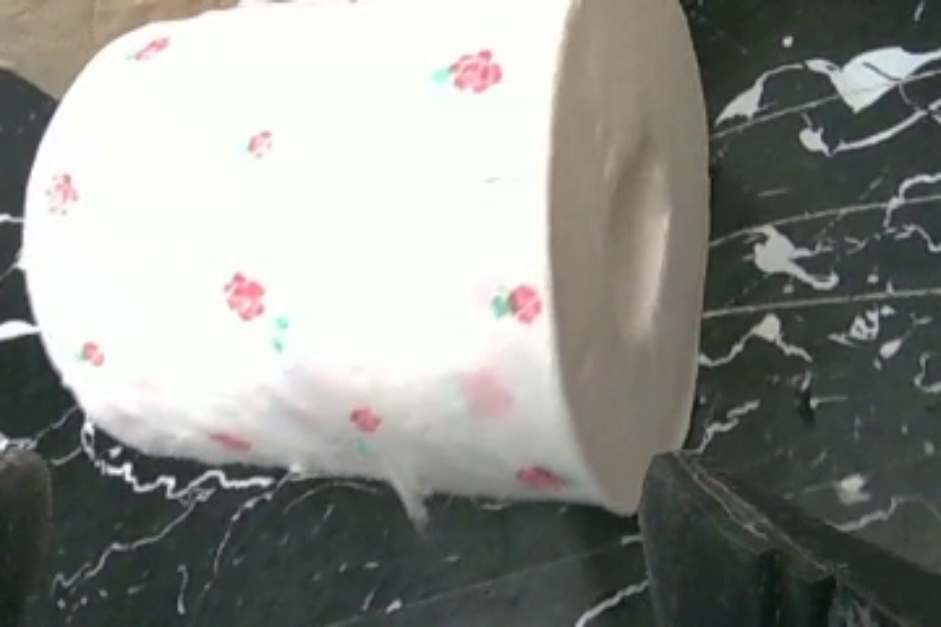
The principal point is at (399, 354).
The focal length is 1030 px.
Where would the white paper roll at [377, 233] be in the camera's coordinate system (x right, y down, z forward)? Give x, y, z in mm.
(-4, -20, 170)
